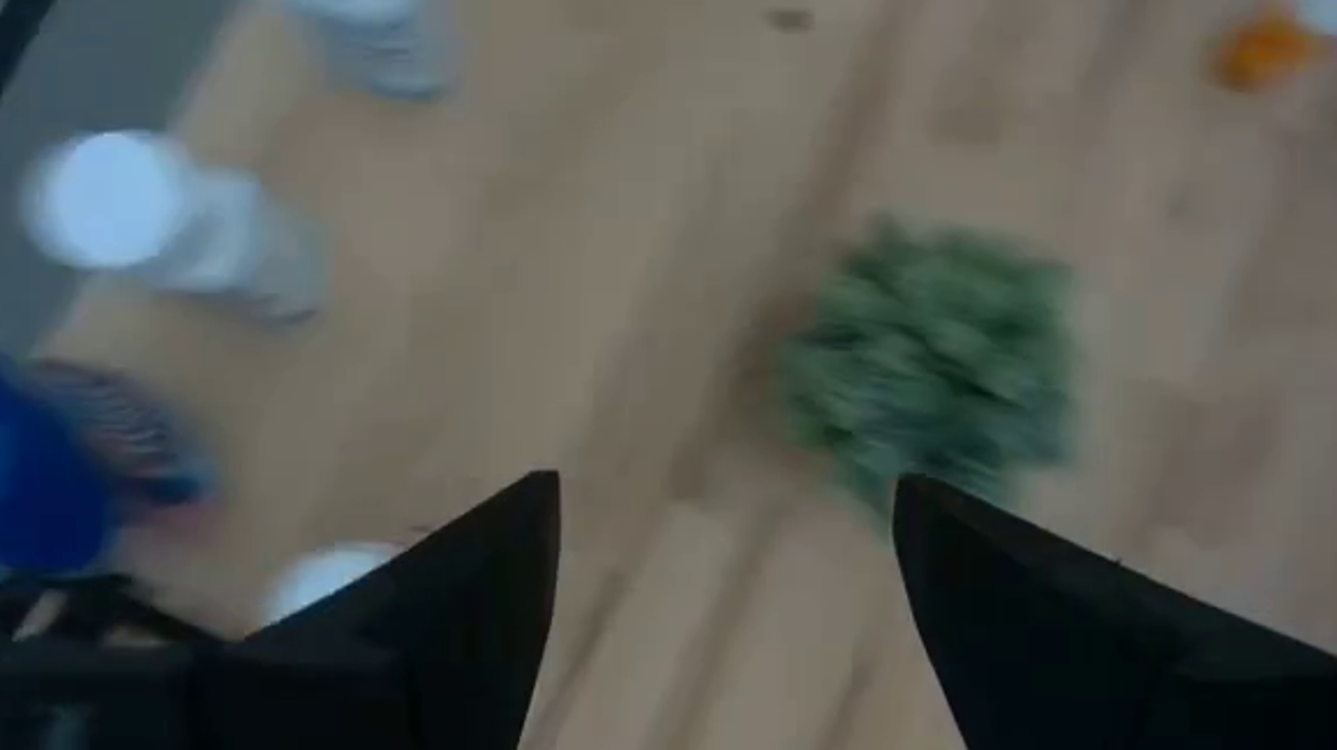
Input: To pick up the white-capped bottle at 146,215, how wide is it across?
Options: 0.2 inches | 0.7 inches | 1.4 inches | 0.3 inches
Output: 1.4 inches
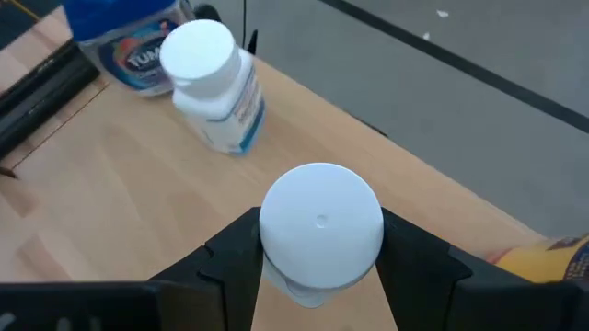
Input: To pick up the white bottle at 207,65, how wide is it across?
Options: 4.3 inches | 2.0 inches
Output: 2.0 inches
